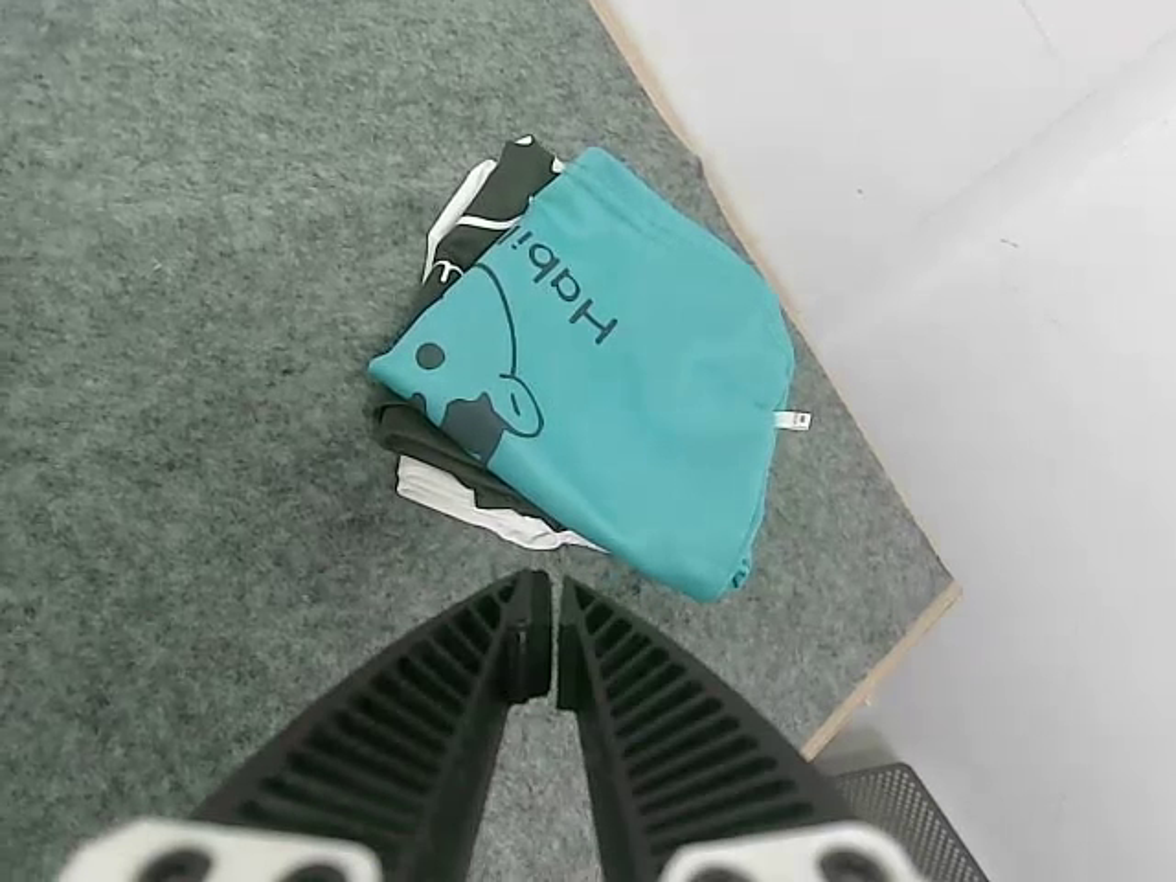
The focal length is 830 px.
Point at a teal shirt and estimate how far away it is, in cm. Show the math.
Location: (609, 366)
Opposite edges: (483, 258), (765, 482)
Span in pixels = √((765 − 483)² + (482 − 258)²) = 360 px
True span ≈ 13.9 cm
Distance from the camera = focal length × true span ÷ span in pixels = 830 × 13.9 ÷ 360 = 32.0 cm
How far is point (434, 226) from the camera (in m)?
0.366
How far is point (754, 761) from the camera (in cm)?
8.9
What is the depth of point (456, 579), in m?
0.308
